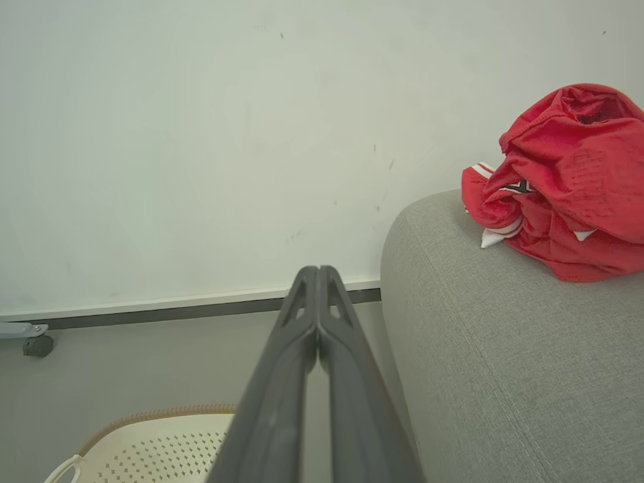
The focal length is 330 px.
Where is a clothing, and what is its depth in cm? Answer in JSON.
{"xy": [591, 181], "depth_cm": 25.3}
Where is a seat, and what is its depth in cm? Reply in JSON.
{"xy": [538, 362], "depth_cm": 24.9}
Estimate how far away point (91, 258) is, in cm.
77.7
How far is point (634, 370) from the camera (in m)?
0.22
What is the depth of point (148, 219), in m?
0.73
